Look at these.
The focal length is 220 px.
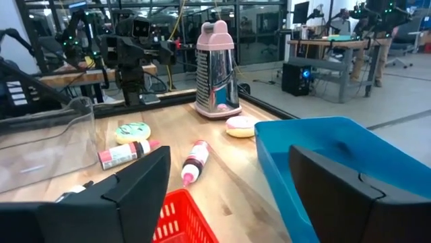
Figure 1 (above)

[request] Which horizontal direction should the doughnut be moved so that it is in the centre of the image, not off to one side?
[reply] Right
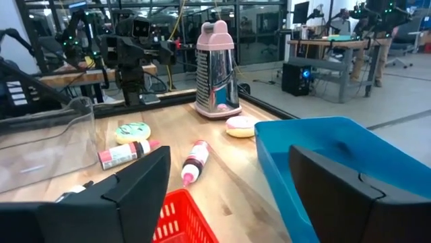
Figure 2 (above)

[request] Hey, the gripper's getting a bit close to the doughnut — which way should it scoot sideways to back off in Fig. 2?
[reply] Right
